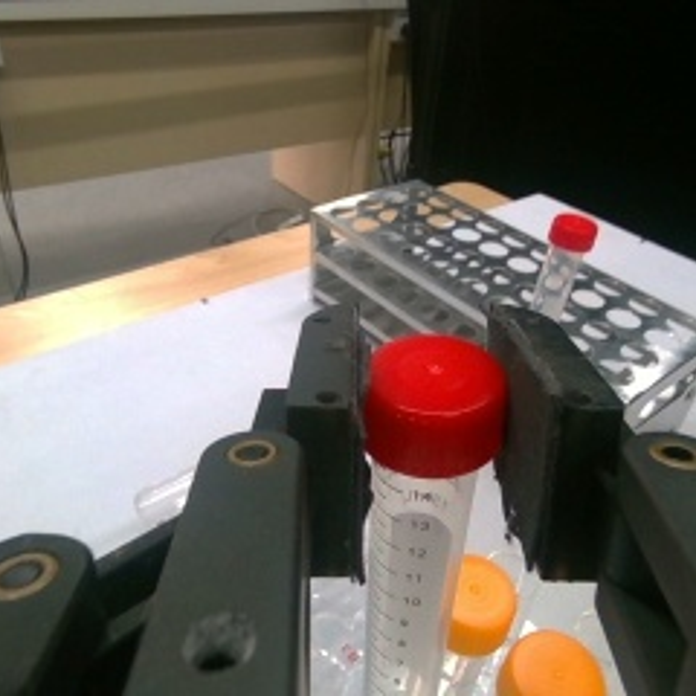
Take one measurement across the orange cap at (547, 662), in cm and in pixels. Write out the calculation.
Real size ≈ 1.9 cm
Edge pixels: (506, 662), (595, 662)
Apparent size = 595 − 506 = 89 px
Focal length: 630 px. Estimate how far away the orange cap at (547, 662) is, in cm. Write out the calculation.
Distance = focal length × real size ÷ apparent size = 630 × 1.9 ÷ 89 = 13.4 cm
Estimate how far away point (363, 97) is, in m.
1.799
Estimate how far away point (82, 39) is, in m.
1.354
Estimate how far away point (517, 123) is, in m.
1.445
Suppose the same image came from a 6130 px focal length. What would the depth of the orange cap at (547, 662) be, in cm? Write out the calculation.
Distance = focal length × real size ÷ apparent size = 6130 × 1.9 ÷ 89 = 130.9 cm
